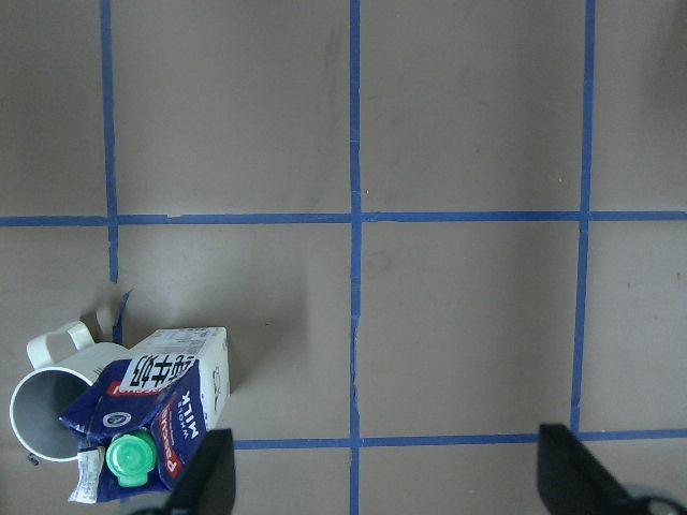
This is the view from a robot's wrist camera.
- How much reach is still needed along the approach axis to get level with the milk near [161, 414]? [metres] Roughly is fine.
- 0.17 metres.
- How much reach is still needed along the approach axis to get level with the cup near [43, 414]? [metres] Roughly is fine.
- 0.28 metres.
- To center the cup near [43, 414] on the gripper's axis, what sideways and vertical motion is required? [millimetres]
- 286 millimetres to the left / 116 millimetres down.
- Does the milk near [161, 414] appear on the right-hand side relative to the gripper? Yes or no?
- No.
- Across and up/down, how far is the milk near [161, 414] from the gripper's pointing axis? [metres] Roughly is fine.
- 0.14 metres to the left / 0.07 metres down.
